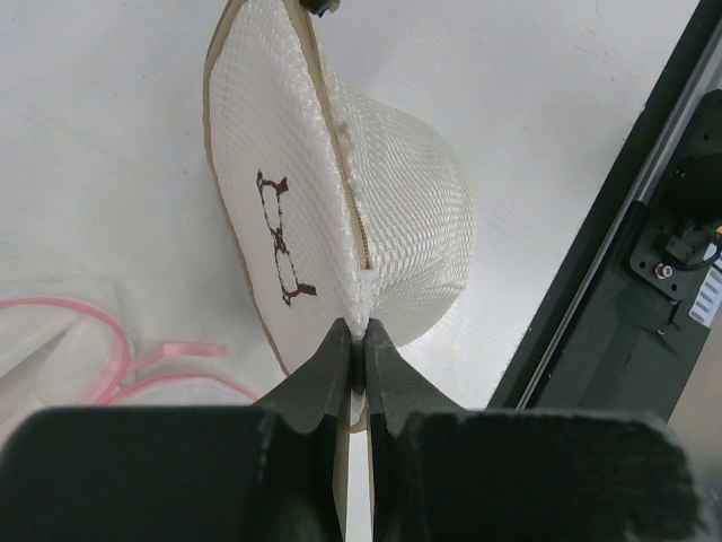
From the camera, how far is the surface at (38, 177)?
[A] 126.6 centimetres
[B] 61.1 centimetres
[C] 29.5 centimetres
[C] 29.5 centimetres
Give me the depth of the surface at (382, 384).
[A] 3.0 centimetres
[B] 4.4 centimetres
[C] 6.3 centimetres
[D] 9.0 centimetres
[D] 9.0 centimetres
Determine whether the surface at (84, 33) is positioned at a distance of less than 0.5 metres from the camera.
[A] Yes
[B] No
[A] Yes
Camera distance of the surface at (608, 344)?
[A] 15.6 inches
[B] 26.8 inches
[A] 15.6 inches
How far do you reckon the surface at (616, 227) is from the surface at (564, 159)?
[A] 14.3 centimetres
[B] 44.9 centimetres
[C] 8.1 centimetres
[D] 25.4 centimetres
[C] 8.1 centimetres
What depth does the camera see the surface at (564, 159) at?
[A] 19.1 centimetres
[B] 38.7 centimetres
[B] 38.7 centimetres
